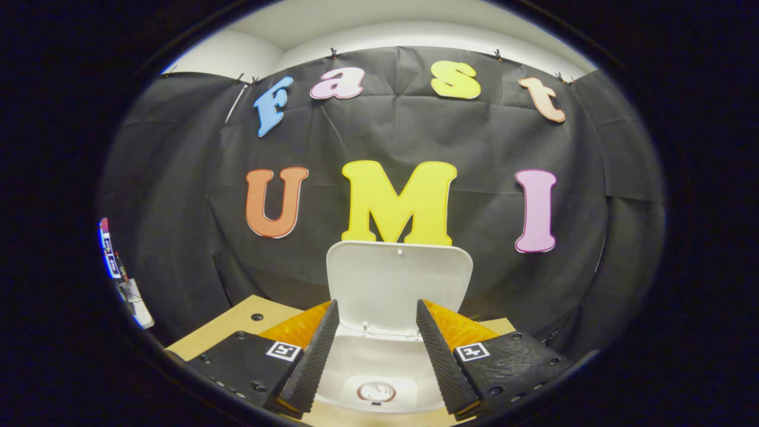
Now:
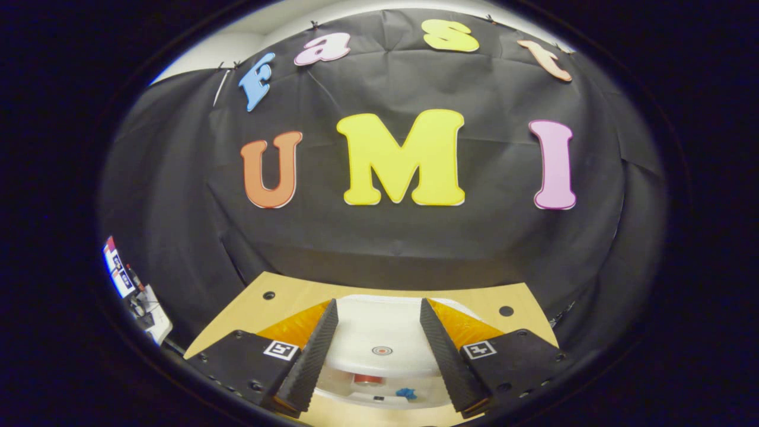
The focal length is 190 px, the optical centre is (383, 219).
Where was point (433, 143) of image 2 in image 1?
[427, 193]
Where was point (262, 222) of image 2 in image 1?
[258, 249]
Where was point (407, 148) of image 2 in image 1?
[404, 197]
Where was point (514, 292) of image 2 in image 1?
[496, 327]
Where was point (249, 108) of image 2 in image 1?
[260, 133]
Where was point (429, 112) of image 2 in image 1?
[426, 164]
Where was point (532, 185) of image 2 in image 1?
[513, 232]
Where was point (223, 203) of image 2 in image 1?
[221, 223]
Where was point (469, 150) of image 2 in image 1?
[459, 200]
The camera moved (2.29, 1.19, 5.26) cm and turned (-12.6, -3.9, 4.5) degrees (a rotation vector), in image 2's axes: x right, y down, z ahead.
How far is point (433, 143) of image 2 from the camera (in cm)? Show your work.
Same point in image 1: (427, 193)
Lens distortion: too large to triangulate
Depth ≈ 46.4 cm
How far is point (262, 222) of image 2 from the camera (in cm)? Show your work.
Same point in image 1: (258, 249)
Lens distortion: too large to triangulate
Depth ≈ 65.1 cm
